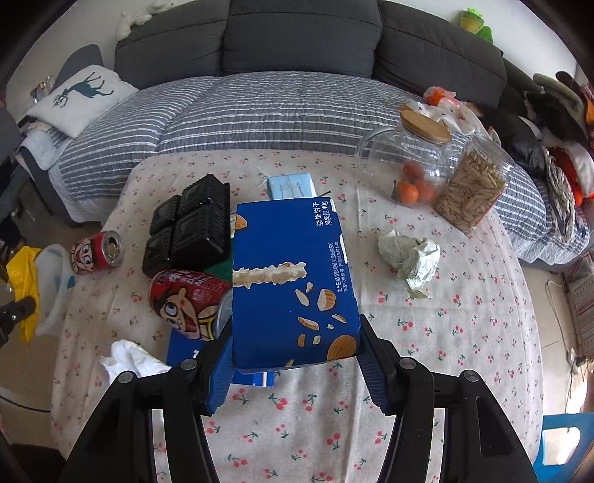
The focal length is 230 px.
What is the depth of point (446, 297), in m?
0.244
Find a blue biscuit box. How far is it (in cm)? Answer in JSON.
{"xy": [296, 314], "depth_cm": 10.1}
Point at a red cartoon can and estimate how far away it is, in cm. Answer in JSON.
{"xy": [192, 301], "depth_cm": 16.7}
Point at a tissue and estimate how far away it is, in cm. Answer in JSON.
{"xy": [415, 259], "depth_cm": 21.2}
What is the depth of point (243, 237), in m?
0.116
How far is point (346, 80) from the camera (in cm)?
54.4
